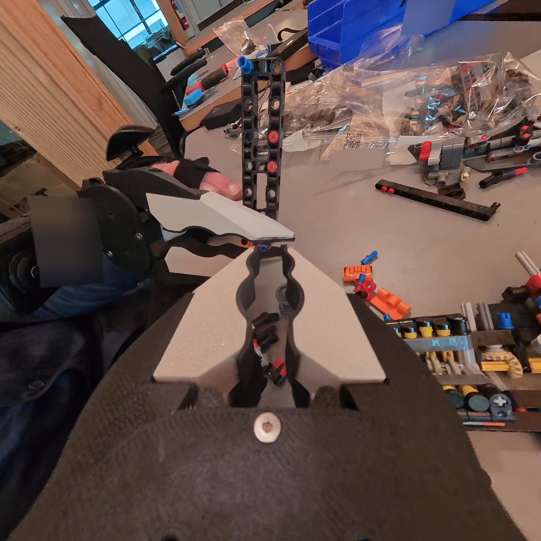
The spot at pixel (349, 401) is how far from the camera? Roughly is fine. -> 0.06 m
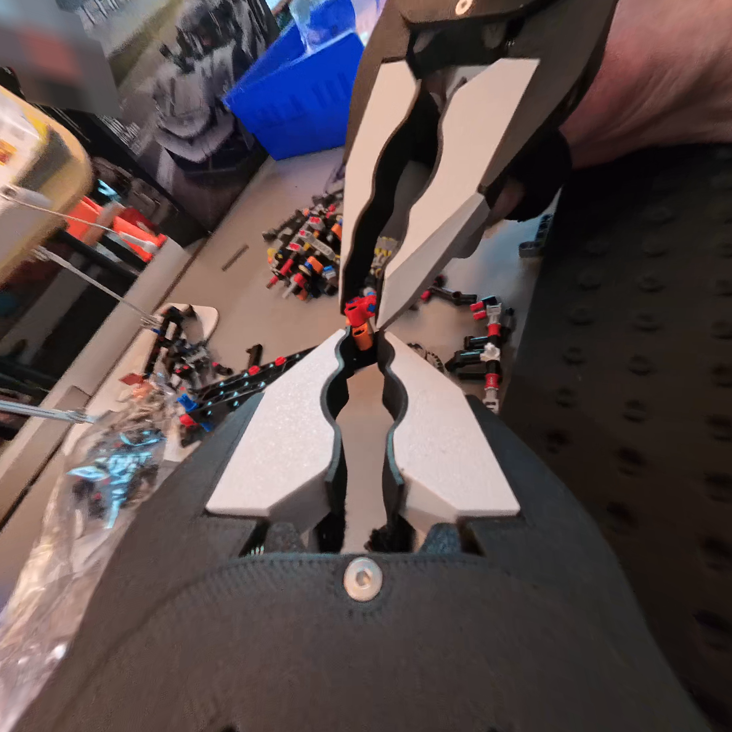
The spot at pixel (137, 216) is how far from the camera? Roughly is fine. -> 3.17 m
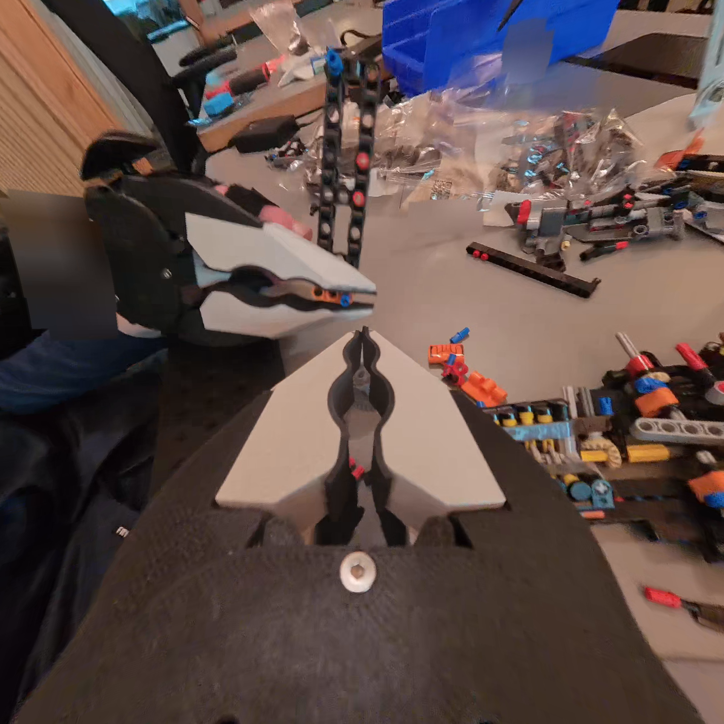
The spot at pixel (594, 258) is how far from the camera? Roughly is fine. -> 0.23 m
